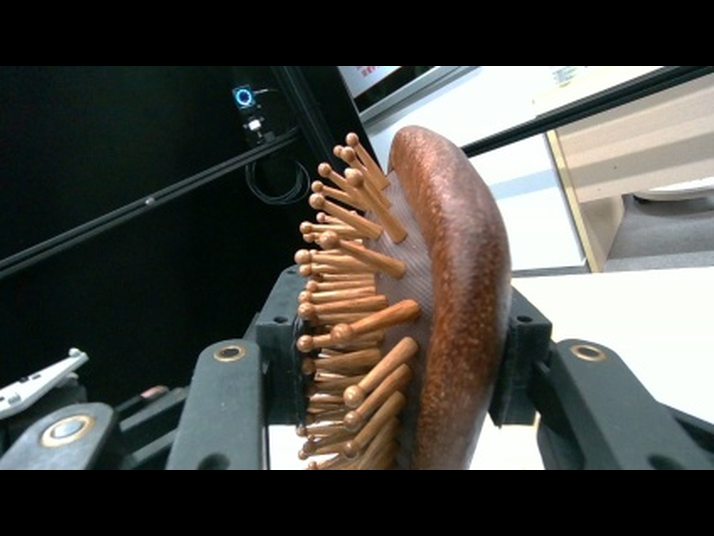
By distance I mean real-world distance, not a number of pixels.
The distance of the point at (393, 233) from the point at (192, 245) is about 132 cm.
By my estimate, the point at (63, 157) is 106 cm from the camera.
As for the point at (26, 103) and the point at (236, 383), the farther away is the point at (26, 103).
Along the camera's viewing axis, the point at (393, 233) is 9 cm out.
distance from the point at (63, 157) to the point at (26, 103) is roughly 16 cm
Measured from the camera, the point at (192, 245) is 128 cm away.
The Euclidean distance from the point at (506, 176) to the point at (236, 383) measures 150 cm.
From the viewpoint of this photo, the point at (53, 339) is 103 cm away.
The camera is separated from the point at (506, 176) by 139 cm.
